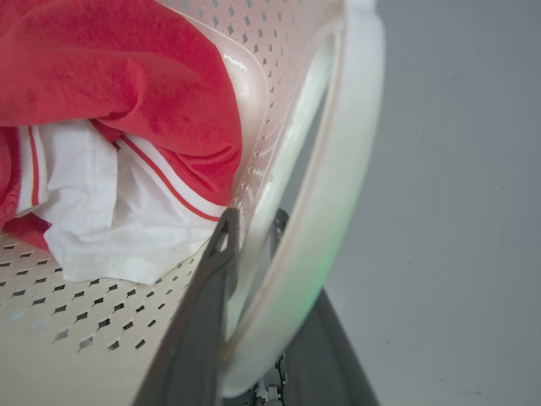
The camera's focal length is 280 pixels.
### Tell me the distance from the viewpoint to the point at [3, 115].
0.132 m.

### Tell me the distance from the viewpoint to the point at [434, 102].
0.415 m.

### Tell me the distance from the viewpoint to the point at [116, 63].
0.153 m.

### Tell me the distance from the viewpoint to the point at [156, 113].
0.164 m.

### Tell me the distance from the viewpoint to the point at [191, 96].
0.181 m.

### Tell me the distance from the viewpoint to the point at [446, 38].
0.412 m.

